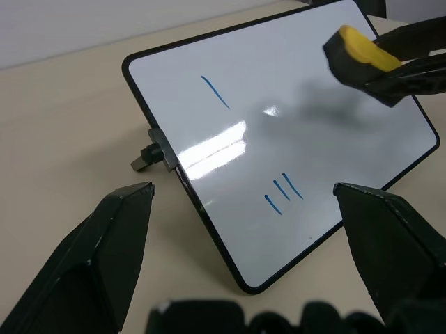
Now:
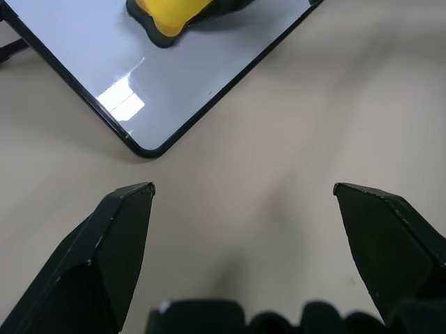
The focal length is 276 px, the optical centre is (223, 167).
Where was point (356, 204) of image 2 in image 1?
on the gripper
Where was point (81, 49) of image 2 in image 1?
[218, 192]
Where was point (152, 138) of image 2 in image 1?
[257, 276]
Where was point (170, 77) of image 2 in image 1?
[281, 221]
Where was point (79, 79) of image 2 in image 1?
[211, 217]
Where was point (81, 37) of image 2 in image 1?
[221, 183]
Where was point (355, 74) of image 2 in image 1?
out of view
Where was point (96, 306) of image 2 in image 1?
on the gripper
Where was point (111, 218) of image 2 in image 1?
on the gripper
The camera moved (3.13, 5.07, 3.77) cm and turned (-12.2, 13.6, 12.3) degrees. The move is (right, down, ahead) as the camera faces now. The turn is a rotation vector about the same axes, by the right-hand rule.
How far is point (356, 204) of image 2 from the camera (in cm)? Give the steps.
Match in image 1: it moves with the camera, so can't triangulate
Depth by eye ~ 9.0 cm
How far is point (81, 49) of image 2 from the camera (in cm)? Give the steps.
Match in image 1: (218, 192)
Lens distortion: small
Corrected for the turn = (218, 192) rotated by (12.2, -13.6, -12.3) degrees = (150, 141)
Disparity in y = 141 - 49 = 92 px
Pixels from centre = 141 - 167 = -26 px
Depth = (focal length * move down - pixels from centre * move ahead) / disparity = (276 * 5.07 - (-26) * 3.77) / 92 = (1399.32 - (-98.02)) / 92 = 1497.34 / 92 = 16.3 cm
